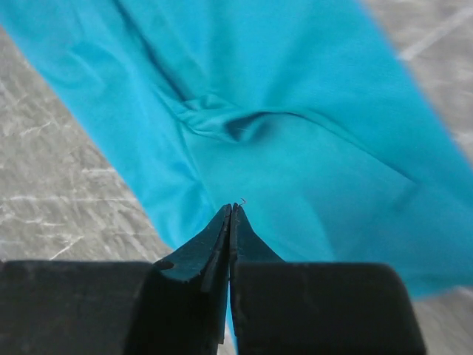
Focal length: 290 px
What's the lateral misalignment of the teal cloth located at (x=279, y=105) relative to the jaws? Report lengths in cm. Use a full sentence.

Laterally, the teal cloth located at (x=279, y=105) lies away from the gripper tips by 3.1 centimetres right.

How far past the fingertips, in the pointing direction, is the teal cloth located at (x=279, y=105)? Report lengths in cm. Use a full sentence.

Moving straight along its axis, the tool tip reaches the level of the teal cloth located at (x=279, y=105) after 8.7 centimetres.

